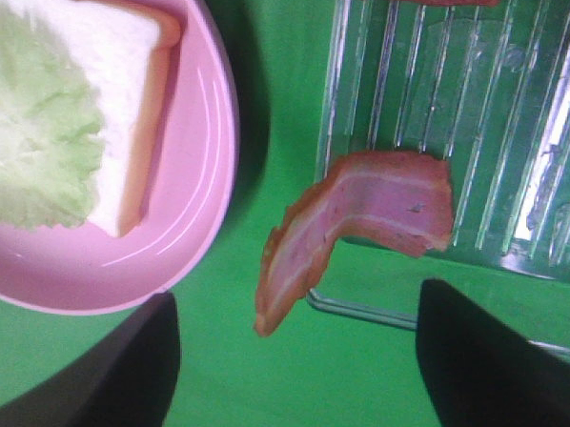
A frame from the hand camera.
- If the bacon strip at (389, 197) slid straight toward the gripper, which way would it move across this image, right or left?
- left
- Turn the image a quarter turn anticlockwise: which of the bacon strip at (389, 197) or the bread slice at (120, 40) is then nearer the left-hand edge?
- the bread slice
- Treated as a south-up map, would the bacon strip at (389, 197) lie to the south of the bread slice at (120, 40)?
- no
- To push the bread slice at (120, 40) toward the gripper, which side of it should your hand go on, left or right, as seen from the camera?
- left
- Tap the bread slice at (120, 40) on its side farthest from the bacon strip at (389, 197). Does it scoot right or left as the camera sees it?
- right
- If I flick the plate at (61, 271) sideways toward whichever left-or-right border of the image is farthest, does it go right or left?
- right
